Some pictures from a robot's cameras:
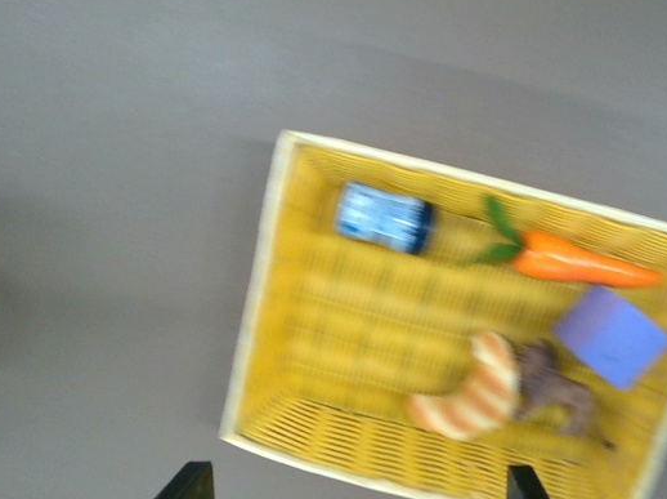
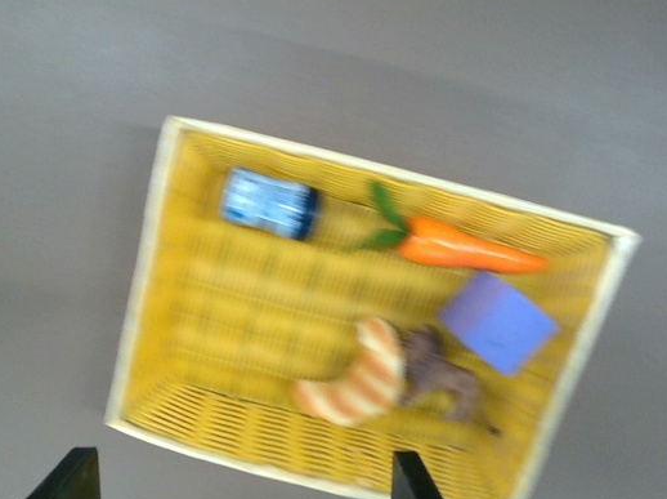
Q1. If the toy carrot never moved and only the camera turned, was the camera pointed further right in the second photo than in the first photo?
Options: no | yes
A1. yes

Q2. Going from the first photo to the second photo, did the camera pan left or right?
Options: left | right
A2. right

